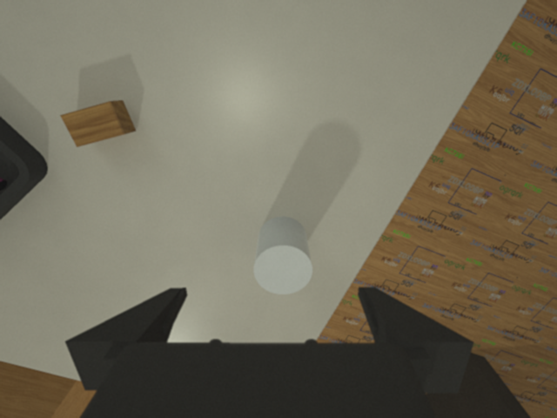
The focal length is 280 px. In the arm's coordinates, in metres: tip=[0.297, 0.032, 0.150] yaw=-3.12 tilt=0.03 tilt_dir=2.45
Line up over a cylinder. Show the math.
Cylinder: pixel (283, 256)
Spot straight below the gripper: (274, 217)
Gap right in the image ≈ 0.007 m
Gap up in the image ≈ -0.008 m
Image right, in the arm's axes = (cos(yaw), sin(yaw)) = (cos(-3.12), sin(-3.12)) = (-1.000, -0.022)
Image up, in the arm's axes = (-sin(yaw), cos(yaw)) = (0.022, -1.000)
Move = gap right × image right + gap up × image up = 0.007 × (-1.000, -0.022) + (-0.008) × (0.022, -1.000) = (-0.007, 0.008) m
New position = tip + move = (0.297, 0.032) + (-0.007, 0.008) = (0.290, 0.040) m
Length of the move = √((-0.007)² + 0.008²) = 0.011 m
Already lined up (within 0.02 m)? 0.011 < 0.02, so yes
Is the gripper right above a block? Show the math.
Block: pixel (98, 123)
Spot straight below the gripper: (274, 217)
Gap right in the image ≈ -0.119 m
Gap up in the image ≈ 0.084 m
Image right, in the arm's axes = (cos(yaw), sin(yaw)) = (cos(-3.12), sin(-3.12)) = (-1.000, -0.022)
Image up, in the arm's axes = (-sin(yaw), cos(yaw)) = (0.022, -1.000)
Move = gap right × image right + gap up × image up = -0.119 × (-1.000, -0.022) + 0.084 × (0.022, -1.000) = (0.121, -0.081) m
New position = tip + move = (0.297, 0.032) + (0.121, -0.081) = (0.418, -0.049) m
Length of the move = √(0.121² + (-0.081)²) = 0.146 m
Lined up (within 0.02 m)? 0.146 ≥ 0.02, so no
